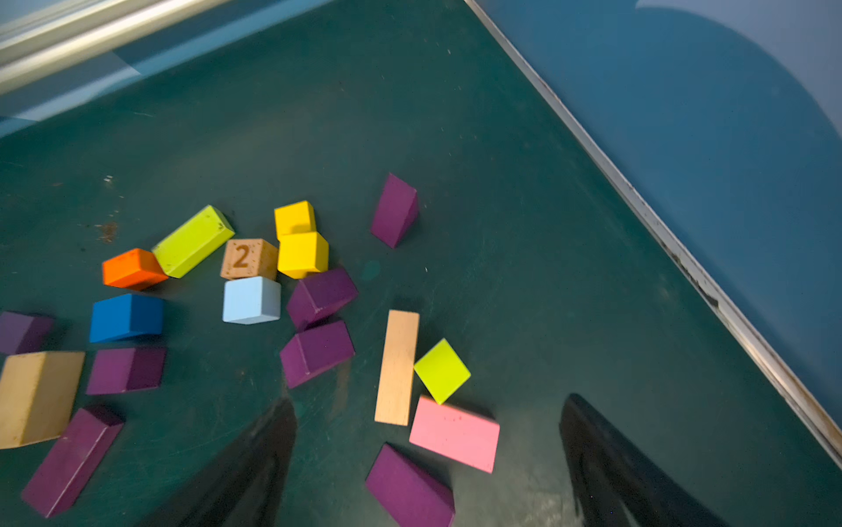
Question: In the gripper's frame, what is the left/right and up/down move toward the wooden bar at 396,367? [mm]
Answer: left by 20 mm; down by 88 mm

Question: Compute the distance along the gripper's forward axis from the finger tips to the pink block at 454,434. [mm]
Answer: 72 mm

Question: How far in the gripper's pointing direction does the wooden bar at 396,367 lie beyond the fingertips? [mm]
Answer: 102 mm

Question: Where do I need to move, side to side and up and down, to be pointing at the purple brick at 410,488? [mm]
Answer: left by 8 mm; down by 136 mm

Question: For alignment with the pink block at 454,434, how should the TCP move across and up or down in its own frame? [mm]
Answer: right by 23 mm; down by 115 mm

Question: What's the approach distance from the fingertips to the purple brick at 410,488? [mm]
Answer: 50 mm

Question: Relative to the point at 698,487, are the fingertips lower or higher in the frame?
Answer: higher

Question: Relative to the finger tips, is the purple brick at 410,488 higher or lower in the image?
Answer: lower

